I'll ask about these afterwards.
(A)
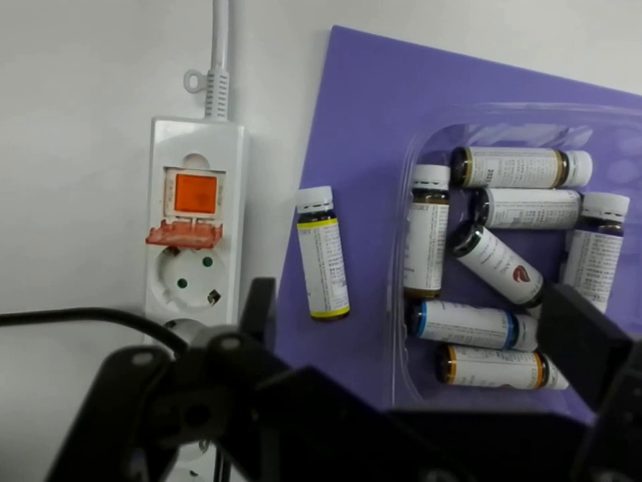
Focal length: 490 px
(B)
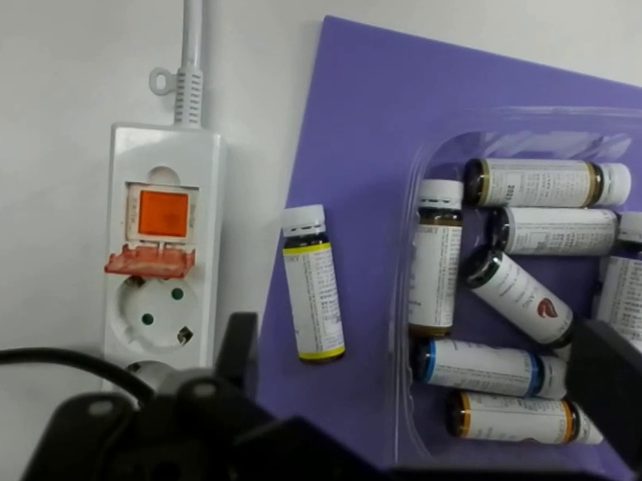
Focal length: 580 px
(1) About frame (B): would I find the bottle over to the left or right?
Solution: right
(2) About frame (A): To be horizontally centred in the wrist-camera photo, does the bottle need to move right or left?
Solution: left
